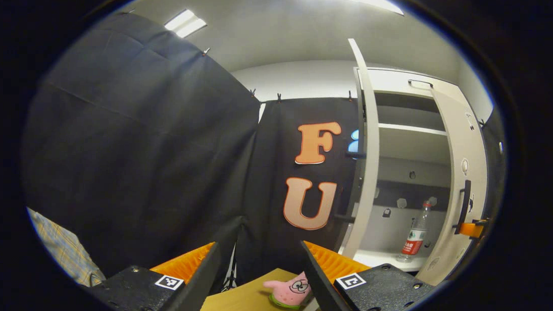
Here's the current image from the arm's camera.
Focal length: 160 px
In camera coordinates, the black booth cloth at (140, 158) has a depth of 0.458 meters.
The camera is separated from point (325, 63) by 1.594 meters.
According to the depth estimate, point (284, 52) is 1.722 meters from the camera.
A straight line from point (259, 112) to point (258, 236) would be 1.057 meters long.
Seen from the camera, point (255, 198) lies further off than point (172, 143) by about 0.382 meters.
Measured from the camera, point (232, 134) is 0.937 meters away.
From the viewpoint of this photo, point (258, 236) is 0.915 meters away.
